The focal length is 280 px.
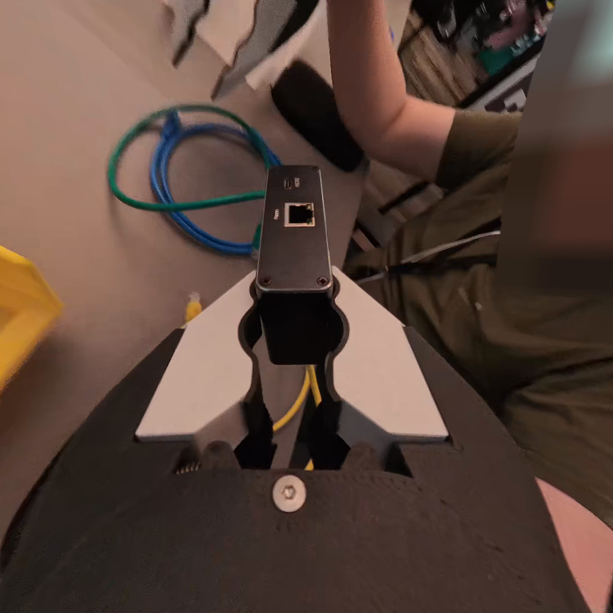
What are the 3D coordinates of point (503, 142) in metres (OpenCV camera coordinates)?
(0.290, -0.243, 0.419)

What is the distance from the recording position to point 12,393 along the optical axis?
19.2 cm

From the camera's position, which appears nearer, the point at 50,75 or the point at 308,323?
the point at 308,323

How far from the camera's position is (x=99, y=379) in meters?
0.223

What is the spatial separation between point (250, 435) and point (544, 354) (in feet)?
1.099

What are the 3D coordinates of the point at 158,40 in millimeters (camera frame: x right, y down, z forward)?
(-171, -306, 309)

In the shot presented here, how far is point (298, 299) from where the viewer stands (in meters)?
0.106

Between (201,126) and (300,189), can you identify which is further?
(201,126)

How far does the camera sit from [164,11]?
0.321 m

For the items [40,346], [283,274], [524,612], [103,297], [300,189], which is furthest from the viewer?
[103,297]

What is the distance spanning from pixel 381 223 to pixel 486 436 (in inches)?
27.04

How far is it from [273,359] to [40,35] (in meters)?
0.365

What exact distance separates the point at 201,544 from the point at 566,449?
38.0 centimetres

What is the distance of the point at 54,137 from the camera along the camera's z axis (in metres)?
0.233

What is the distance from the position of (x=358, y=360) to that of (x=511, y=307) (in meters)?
0.368

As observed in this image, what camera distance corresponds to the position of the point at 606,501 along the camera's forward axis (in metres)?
0.262

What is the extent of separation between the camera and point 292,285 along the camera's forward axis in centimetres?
10.4

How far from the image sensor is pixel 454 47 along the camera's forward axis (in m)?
3.303

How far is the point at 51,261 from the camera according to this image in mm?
217

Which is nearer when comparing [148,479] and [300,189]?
[148,479]

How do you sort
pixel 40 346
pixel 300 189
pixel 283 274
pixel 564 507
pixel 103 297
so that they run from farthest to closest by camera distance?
1. pixel 564 507
2. pixel 103 297
3. pixel 40 346
4. pixel 300 189
5. pixel 283 274

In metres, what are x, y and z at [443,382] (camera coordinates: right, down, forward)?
(0.036, 0.020, 0.077)

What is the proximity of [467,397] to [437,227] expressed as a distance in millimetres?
471
